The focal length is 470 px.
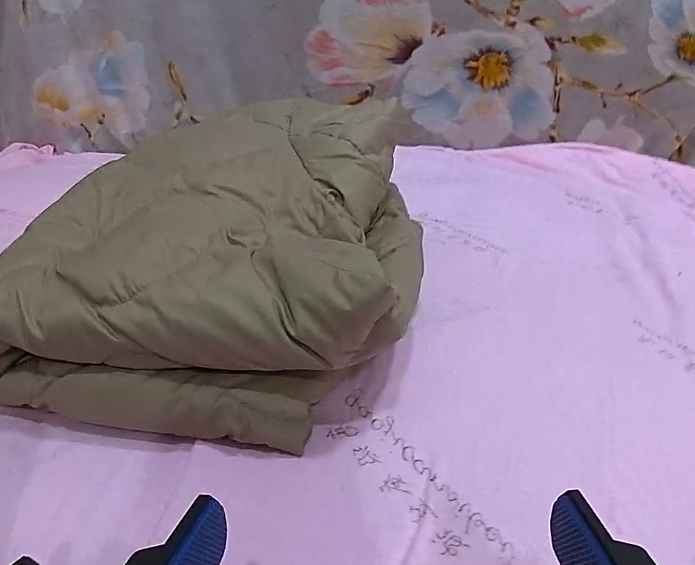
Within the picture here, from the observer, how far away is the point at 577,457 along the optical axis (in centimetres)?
18.1

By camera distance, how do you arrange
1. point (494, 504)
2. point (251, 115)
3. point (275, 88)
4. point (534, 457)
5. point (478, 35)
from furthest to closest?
1. point (275, 88)
2. point (478, 35)
3. point (251, 115)
4. point (534, 457)
5. point (494, 504)

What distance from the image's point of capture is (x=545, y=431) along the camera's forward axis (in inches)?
7.76

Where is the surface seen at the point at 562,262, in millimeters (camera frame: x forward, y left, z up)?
(374, -182, 23)

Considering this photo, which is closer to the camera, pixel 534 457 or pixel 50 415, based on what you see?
pixel 534 457

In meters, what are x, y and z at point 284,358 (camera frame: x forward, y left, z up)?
(0.177, 0.024, -0.028)

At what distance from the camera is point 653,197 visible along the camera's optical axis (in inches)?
20.95

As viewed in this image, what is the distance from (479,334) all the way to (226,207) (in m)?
0.162

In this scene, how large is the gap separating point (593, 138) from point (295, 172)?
1.807 ft

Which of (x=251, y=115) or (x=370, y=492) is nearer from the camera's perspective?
(x=370, y=492)

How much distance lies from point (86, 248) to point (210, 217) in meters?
0.065

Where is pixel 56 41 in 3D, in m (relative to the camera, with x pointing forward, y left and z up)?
(0.613, 0.497, 0.437)

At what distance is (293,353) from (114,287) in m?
0.083

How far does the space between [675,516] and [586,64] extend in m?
0.609

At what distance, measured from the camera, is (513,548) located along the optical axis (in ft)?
0.470

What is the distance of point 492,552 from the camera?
0.467 feet

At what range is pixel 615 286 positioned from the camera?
0.334 metres

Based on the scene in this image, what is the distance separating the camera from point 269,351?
176 millimetres

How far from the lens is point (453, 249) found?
1.291 ft

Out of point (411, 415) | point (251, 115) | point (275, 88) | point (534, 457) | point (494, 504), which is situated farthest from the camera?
point (275, 88)

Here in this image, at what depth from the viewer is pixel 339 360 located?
0.180 m

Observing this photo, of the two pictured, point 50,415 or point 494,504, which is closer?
point 494,504

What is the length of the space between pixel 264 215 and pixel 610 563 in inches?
7.63
